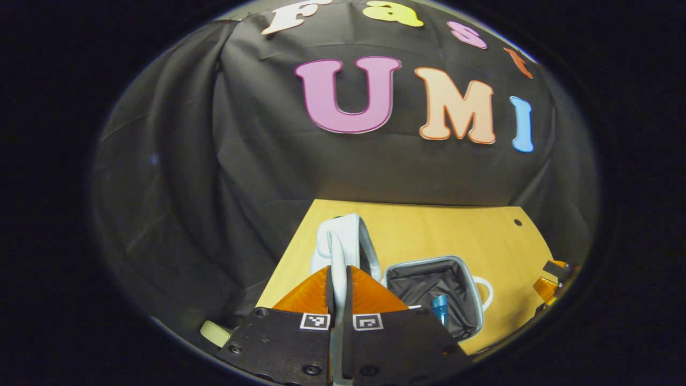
### Looking at this photo, what's the depth of the spot at [257, 145], in cm? No need to be exact.
60

### Farther one, the spot at [357, 315] or the spot at [403, 144]?
spot at [403, 144]

### whats closer to the camera the spot at [363, 191] or the blue bottle
blue bottle

### Locate the table with one point.
[428, 227]

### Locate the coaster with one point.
not in view

